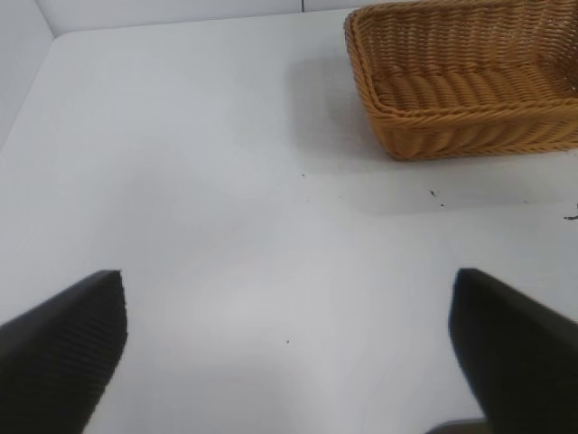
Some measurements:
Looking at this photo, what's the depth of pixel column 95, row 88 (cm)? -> 57.1 centimetres
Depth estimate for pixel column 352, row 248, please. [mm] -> 412 millimetres
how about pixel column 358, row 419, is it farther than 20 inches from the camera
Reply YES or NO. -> NO
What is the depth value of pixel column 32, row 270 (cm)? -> 40.7 centimetres
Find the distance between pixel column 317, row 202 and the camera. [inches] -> 17.5 inches
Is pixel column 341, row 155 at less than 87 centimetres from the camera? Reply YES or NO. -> YES
